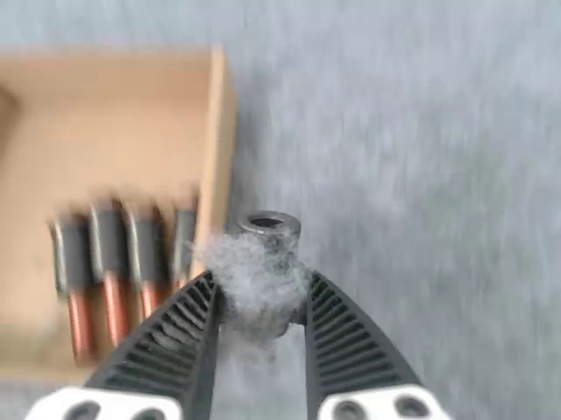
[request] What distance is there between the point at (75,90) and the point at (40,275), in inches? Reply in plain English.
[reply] The estimated distance from the point at (40,275) to the point at (75,90) is 4.5 inches.
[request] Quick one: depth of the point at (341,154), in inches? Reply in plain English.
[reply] The estimated depth of the point at (341,154) from the camera is 9.8 inches.
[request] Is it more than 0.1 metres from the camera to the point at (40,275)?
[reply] yes
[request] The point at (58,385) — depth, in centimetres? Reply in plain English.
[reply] The z-distance from the camera to the point at (58,385) is 19.2 centimetres.
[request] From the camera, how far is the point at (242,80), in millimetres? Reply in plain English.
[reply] Relative to the camera, the point at (242,80) sits at a depth of 284 millimetres.
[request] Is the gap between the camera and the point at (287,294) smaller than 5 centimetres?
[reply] no
